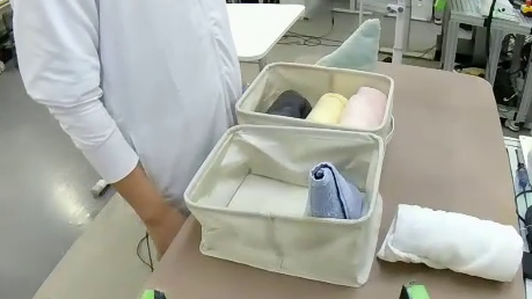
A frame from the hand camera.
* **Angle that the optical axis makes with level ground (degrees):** 37°
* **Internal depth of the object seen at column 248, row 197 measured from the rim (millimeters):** 124 mm
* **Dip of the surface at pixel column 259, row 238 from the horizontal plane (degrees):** 87°
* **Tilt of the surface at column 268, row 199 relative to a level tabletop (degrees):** 1°
